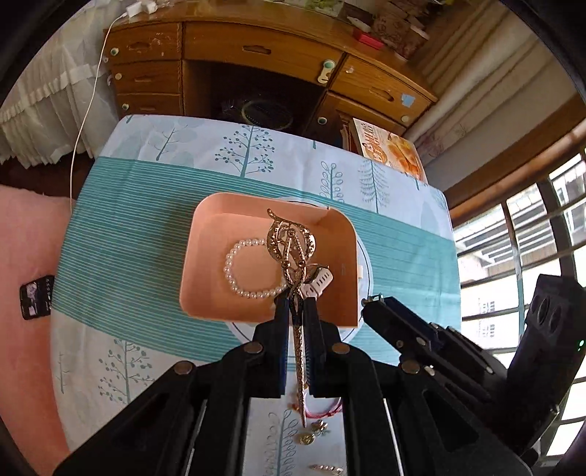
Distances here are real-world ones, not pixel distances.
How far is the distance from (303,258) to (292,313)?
3.2 cm

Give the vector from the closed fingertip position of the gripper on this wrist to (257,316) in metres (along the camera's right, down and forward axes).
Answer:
(-0.037, 0.041, 0.108)

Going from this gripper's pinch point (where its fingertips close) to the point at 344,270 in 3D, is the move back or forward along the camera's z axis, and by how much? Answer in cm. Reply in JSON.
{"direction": "forward", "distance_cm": 12.5}

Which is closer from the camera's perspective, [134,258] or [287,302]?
[287,302]

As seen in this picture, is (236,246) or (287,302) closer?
(287,302)

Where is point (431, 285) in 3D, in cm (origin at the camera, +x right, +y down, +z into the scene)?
(23.9, 6.4, 32.7)

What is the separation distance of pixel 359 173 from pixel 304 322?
315 millimetres

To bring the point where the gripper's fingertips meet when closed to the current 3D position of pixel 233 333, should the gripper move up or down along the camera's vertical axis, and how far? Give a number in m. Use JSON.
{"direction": "down", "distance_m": 0.058}

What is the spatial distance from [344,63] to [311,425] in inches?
32.37

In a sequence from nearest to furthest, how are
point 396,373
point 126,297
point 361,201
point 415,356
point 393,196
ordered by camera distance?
point 396,373 < point 415,356 < point 126,297 < point 361,201 < point 393,196

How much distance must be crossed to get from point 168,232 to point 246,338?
152 mm

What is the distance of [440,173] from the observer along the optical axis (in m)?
0.692

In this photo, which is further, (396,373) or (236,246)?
(236,246)

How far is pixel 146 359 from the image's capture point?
0.619 feet

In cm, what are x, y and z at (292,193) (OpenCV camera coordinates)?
(0.2, -7.5, 30.0)

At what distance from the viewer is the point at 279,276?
0.850 ft

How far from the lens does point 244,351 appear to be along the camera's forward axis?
7.7cm

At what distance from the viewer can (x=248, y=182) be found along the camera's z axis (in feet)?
0.940

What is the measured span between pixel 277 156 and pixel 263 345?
288 mm

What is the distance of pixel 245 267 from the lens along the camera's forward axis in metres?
0.251

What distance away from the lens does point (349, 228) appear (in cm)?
25.5

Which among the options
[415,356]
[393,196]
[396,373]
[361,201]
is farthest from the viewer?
[393,196]

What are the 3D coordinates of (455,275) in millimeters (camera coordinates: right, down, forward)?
(320, 54, 355)

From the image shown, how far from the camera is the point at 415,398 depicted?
51mm

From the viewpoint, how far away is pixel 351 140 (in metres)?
0.565

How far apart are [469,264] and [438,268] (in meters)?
1.362

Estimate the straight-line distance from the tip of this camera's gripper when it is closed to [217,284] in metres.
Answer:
0.134
